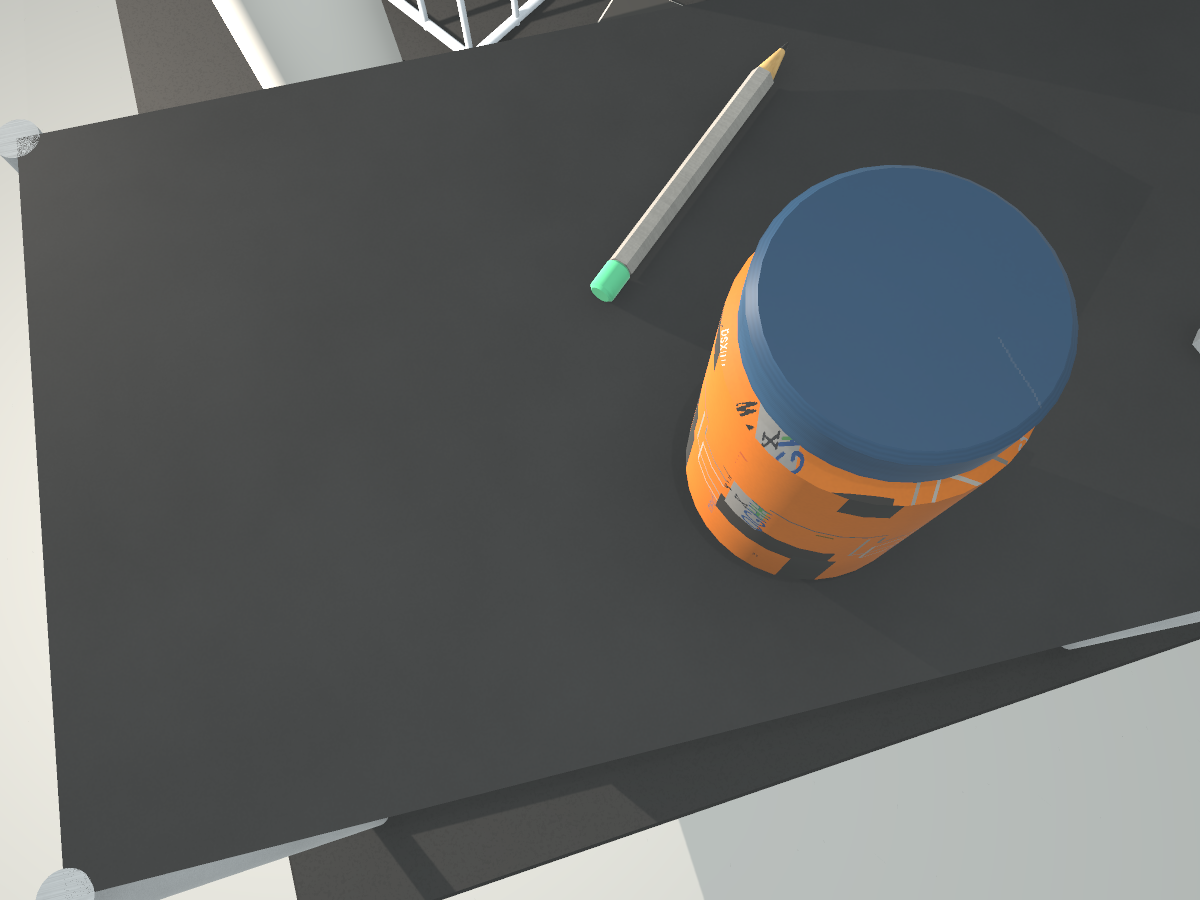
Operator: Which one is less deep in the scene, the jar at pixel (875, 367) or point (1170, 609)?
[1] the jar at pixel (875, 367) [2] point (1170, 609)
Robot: [1] the jar at pixel (875, 367)
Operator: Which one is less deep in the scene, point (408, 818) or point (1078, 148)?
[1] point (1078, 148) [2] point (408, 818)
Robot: [1] point (1078, 148)
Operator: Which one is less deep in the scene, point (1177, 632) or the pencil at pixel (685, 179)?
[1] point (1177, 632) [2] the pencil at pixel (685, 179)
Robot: [2] the pencil at pixel (685, 179)
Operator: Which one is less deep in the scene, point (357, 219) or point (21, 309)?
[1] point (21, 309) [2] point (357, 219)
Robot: [2] point (357, 219)
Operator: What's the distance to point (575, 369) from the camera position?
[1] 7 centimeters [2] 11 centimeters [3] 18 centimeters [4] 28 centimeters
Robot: [4] 28 centimeters
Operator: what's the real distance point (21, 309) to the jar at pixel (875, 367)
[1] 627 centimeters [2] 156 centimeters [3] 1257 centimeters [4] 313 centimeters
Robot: [2] 156 centimeters
